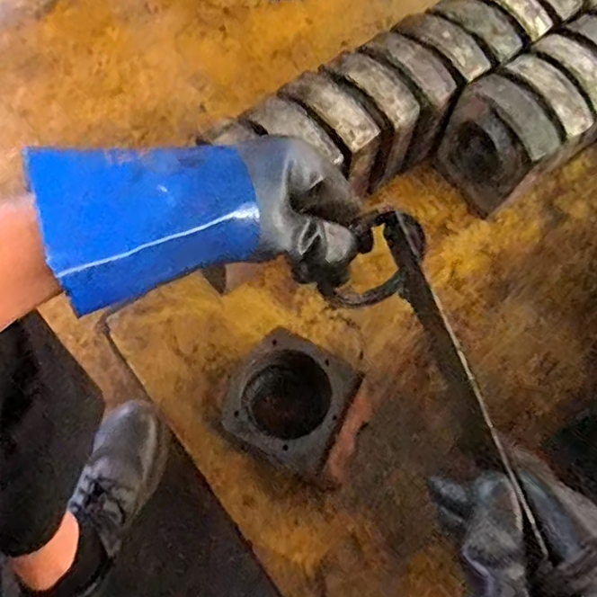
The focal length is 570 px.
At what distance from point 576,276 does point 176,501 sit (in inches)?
29.15

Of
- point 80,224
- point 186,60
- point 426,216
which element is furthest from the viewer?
point 186,60

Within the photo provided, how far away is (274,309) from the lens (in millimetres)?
903

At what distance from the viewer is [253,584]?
74.1 centimetres

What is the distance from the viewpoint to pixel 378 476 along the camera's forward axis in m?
0.799

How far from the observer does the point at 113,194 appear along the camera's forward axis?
1.010 feet

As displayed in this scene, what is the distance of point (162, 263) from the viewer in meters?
0.324

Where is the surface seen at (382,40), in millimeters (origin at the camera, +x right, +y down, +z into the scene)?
(136, -417, 924)

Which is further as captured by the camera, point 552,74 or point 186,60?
point 186,60

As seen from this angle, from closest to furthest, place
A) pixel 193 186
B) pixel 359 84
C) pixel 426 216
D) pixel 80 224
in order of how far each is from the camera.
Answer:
pixel 80 224
pixel 193 186
pixel 359 84
pixel 426 216

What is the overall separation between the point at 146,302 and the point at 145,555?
36.3 cm

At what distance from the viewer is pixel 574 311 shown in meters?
0.943

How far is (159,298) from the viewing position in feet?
2.942

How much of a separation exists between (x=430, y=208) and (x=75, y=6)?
2.692 ft

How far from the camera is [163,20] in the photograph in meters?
1.156

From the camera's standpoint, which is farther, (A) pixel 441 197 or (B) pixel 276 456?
(A) pixel 441 197

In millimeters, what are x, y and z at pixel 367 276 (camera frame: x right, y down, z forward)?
(111, -35, 919)

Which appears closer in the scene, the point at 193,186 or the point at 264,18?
the point at 193,186

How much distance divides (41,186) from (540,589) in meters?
0.302

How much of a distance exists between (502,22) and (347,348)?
58.8cm

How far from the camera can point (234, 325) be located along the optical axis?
0.876m

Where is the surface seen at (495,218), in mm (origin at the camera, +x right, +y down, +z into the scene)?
(347, -142, 1006)

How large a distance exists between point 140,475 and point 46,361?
0.357m
